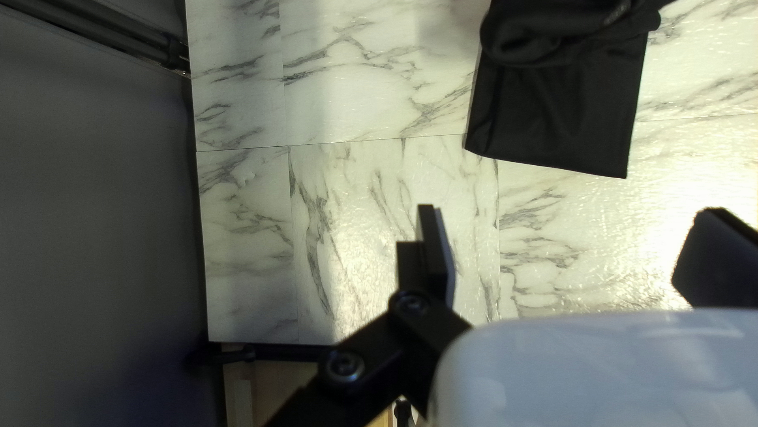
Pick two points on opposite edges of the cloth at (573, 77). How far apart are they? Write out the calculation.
True size ≈ 20.1 cm
Endpoints: (479, 63), (638, 88)
Size in pixels = √((638 - 479)² + (88 - 63)²) = 161 px
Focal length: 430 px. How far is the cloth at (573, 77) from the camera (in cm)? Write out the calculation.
Distance = focal length × true size / size in pixels = 430 × 20.1 / 161 = 53.7 cm
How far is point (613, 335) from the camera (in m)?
0.073
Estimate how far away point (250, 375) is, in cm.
70.1
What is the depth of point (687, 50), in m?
0.527
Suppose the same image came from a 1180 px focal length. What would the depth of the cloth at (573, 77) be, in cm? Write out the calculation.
Distance = focal length × true size / size in pixels = 1180 × 20.1 / 161 = 147.3 cm
